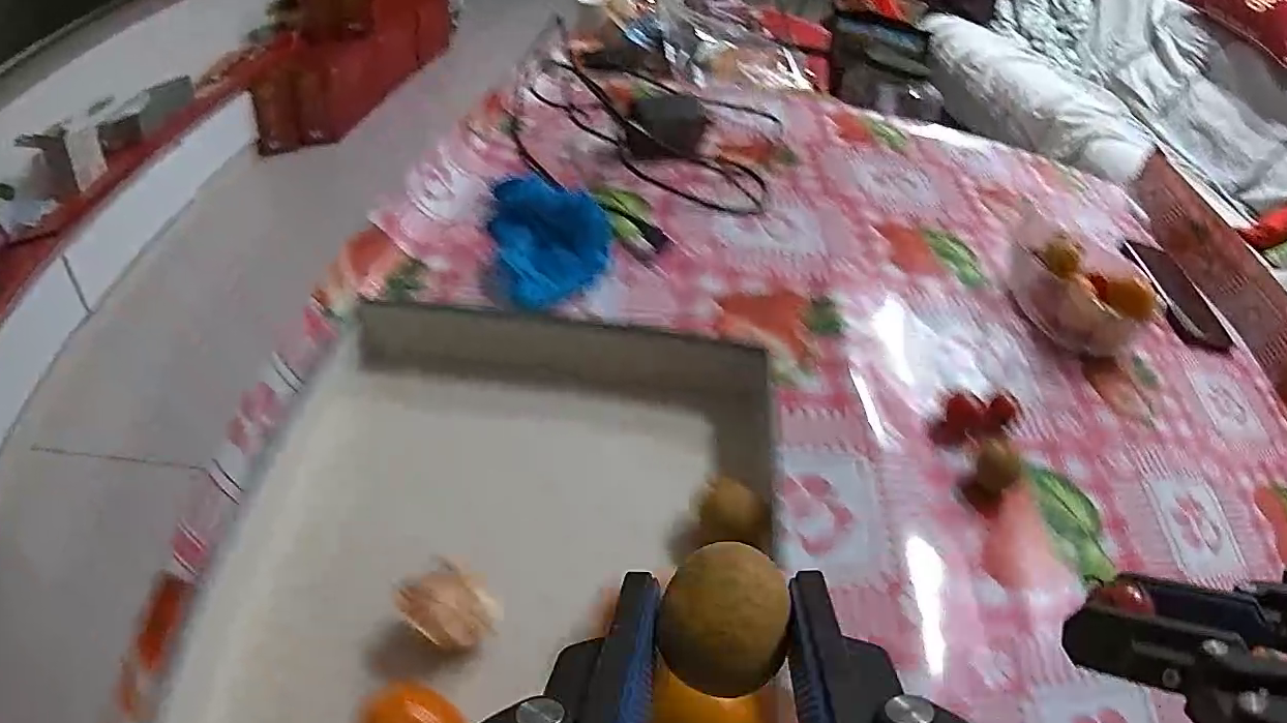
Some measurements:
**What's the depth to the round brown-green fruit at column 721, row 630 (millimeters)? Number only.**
101

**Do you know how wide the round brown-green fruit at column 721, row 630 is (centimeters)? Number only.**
2.1

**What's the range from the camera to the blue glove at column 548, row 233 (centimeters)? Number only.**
37.3

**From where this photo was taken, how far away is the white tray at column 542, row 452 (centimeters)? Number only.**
27.3

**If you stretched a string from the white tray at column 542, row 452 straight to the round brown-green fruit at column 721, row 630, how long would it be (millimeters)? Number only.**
190

